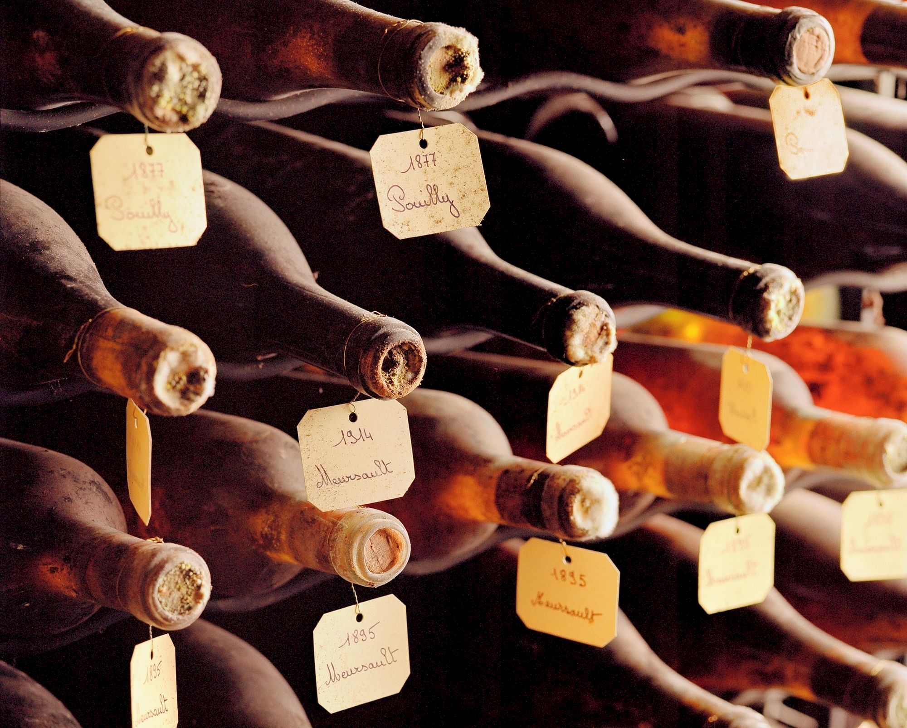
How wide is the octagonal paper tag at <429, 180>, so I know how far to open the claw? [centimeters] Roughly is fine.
4 cm or so.
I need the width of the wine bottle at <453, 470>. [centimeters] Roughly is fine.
I'd put it at 8 cm.
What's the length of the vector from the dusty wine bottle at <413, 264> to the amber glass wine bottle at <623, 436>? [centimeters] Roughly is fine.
Straight line: 14 cm.
